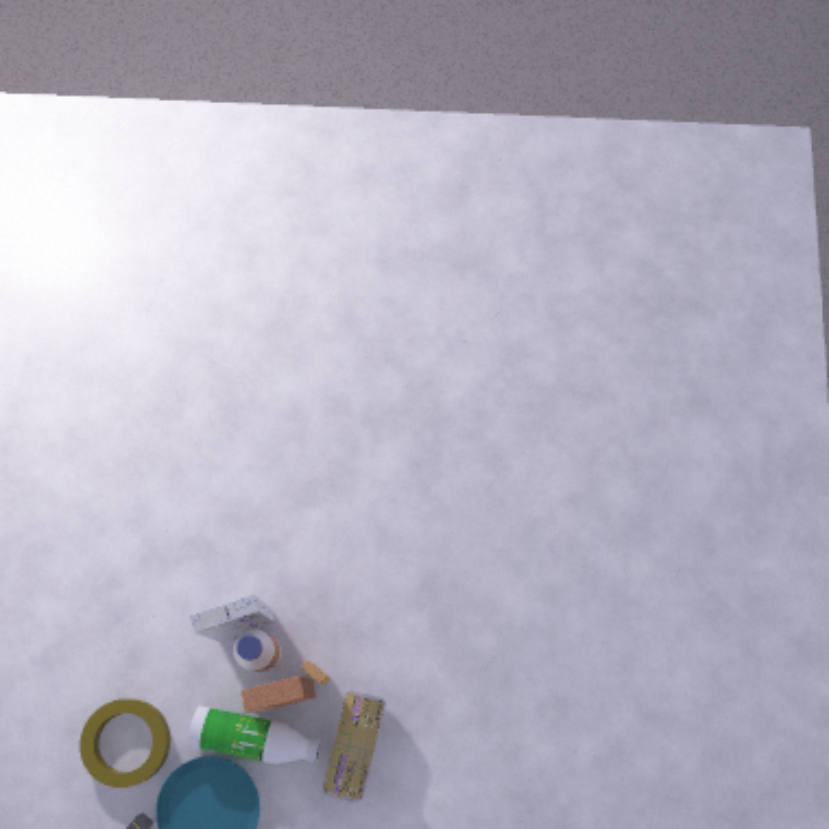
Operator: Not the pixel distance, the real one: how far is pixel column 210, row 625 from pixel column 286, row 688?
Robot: 4.8 inches
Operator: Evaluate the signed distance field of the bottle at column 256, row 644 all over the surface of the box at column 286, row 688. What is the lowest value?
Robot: 1.0 inches
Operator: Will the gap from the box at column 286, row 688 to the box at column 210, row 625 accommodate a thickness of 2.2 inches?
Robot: yes
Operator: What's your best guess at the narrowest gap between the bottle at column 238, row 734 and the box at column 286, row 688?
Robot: 0.4 inches
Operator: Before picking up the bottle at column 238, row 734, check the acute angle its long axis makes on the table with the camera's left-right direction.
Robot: 11°
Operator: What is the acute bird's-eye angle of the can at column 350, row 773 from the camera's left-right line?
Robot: 76°
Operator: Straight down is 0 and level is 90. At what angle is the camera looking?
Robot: 18°
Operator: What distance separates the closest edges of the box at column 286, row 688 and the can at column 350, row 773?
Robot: 1.5 inches
